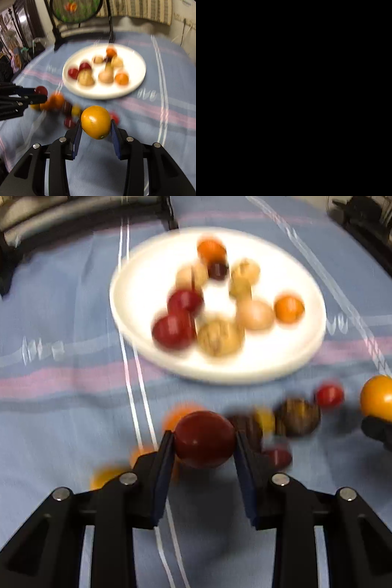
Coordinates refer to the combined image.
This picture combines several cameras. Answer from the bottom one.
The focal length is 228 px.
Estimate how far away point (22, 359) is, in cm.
21.5
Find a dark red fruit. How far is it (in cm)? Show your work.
Position in the image: (204, 439)
Edge pixels: (174, 441), (236, 437)
Size in pixels = sqrt((236 - 174)^2 + (441 - 437)^2) = 62 px
True size ≈ 3.1 cm
Depth = focal length * true size / size in pixels = 228 * 3.1 / 62 = 11.4 cm
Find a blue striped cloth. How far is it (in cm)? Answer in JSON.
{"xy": [29, 425], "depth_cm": 18.3}
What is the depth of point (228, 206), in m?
0.390
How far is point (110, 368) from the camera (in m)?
0.220
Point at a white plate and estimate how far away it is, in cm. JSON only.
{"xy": [309, 291], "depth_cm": 25.9}
